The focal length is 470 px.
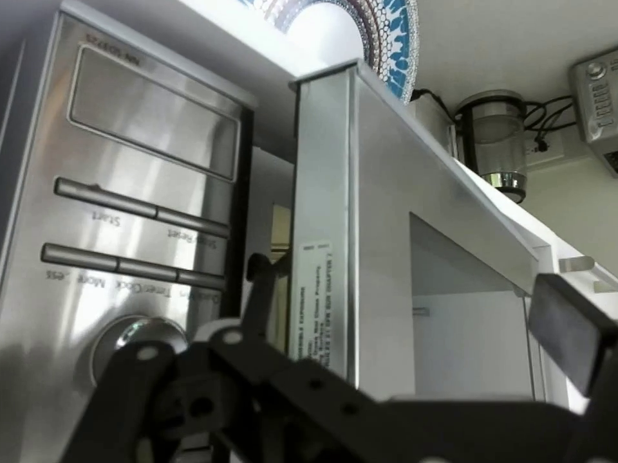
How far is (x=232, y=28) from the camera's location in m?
0.200

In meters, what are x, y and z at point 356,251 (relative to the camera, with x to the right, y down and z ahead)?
(0.019, 0.008, 0.188)

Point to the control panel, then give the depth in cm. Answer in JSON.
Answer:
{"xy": [155, 148], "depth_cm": 17.6}

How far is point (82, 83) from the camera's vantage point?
0.160 metres

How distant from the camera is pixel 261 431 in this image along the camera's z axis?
0.322 feet

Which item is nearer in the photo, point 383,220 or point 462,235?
point 383,220

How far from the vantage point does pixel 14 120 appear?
160mm

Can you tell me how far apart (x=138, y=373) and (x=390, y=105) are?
175mm

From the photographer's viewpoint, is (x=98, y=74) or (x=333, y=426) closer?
(x=333, y=426)

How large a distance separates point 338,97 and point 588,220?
1179mm

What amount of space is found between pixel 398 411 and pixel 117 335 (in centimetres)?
10.0

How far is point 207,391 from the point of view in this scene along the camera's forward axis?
11.2cm

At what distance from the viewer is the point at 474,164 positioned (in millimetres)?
1106

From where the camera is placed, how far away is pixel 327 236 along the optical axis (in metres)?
0.194

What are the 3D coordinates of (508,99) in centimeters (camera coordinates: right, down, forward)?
(47.1, -31.1, 111.3)

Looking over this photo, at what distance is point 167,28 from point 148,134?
49mm

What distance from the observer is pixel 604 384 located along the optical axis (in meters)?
0.090

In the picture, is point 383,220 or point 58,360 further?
point 383,220
